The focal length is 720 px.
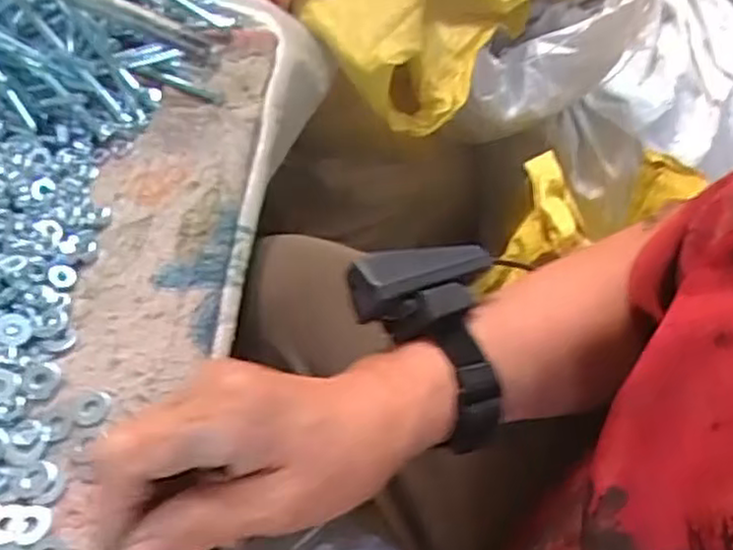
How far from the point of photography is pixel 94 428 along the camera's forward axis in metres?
0.371

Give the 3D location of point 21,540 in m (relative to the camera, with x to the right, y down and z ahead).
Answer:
(-0.160, 0.123, 0.344)

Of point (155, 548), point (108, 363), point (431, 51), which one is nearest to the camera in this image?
point (155, 548)

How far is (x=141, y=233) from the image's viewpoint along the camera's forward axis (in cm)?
45.0

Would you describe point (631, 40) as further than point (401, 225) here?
No

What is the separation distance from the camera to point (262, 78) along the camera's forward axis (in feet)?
1.742

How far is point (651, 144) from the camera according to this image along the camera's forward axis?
2.433 ft

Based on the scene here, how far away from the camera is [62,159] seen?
481mm

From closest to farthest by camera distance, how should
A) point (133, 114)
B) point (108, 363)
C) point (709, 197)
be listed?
point (709, 197), point (108, 363), point (133, 114)

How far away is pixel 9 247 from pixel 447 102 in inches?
14.54

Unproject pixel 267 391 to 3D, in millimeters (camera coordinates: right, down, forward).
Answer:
(-38, 45, 279)

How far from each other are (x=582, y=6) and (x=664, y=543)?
668mm

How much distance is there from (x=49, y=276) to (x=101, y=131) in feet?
0.410

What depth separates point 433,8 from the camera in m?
0.667

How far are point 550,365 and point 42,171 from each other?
0.336 m

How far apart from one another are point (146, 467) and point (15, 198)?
25.7 cm

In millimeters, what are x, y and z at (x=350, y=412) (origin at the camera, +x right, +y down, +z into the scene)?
(-7, 56, 297)

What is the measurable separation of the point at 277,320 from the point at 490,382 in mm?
160

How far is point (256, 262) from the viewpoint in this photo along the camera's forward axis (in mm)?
470

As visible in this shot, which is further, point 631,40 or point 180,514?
point 631,40

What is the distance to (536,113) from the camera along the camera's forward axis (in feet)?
2.441

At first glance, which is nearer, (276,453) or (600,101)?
(276,453)

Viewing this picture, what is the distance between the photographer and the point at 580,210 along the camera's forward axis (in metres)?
0.758
